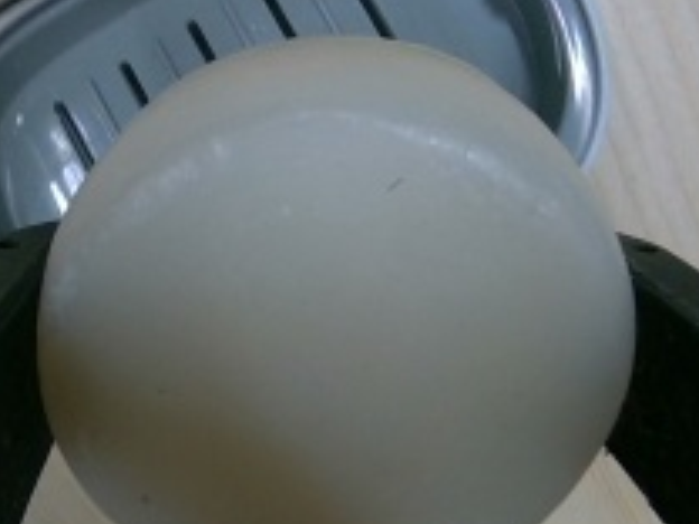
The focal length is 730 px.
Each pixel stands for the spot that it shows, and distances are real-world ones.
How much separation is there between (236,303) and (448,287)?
0.068 ft

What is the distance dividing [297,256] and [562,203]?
0.086 feet

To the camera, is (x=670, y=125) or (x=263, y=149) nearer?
(x=263, y=149)

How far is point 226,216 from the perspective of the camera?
68mm

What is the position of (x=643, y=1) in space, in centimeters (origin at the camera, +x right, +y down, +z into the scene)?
(7.1, -6.4, 18.5)

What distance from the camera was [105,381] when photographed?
0.247 ft

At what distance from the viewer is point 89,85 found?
6.59 inches

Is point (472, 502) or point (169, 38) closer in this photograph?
point (472, 502)

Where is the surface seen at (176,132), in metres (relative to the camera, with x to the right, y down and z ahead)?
(-0.017, -0.012, 0.068)

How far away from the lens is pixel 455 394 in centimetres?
7.7

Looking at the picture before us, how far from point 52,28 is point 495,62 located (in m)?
0.107

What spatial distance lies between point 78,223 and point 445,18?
12.8 cm

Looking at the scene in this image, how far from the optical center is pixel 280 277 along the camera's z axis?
7.1 cm

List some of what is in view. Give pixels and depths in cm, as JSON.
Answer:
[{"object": "grey slotted soap dish", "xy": [213, 38], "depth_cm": 16.9}]

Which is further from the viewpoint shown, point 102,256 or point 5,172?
point 5,172

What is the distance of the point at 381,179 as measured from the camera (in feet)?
0.224

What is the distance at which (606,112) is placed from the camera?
0.191 meters

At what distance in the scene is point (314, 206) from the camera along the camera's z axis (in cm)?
6.8
